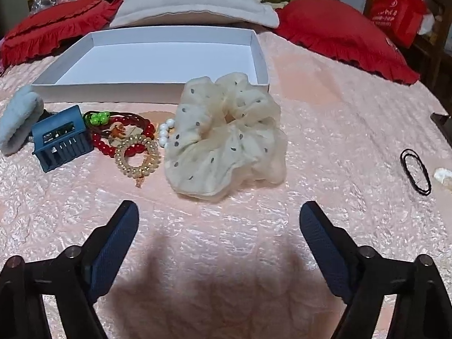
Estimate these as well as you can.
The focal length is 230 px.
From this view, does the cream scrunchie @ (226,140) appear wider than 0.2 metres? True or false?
False
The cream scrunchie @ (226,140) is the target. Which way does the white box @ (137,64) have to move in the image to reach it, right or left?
Right
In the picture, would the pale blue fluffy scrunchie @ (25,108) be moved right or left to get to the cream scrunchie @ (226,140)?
Right
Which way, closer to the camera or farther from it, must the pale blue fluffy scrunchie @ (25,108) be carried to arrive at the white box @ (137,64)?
Farther
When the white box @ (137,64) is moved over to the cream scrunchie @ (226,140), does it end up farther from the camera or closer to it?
Closer
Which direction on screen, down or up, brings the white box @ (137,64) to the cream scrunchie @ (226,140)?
Down
